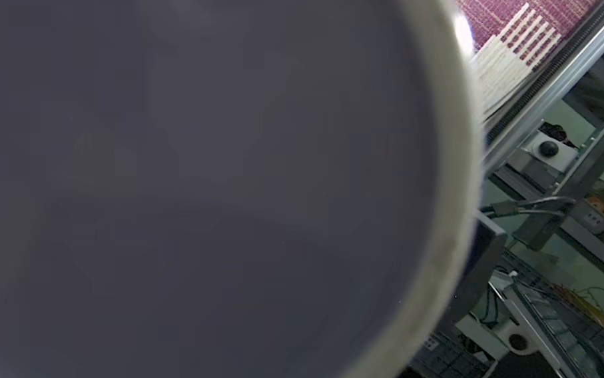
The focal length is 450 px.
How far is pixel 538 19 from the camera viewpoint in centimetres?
78.7

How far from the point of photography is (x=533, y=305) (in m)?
0.80

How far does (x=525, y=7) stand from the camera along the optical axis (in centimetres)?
77.2

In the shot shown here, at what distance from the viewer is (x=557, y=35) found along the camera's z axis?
0.81m

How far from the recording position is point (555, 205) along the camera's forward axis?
670mm

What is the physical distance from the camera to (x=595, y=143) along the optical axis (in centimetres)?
78.1
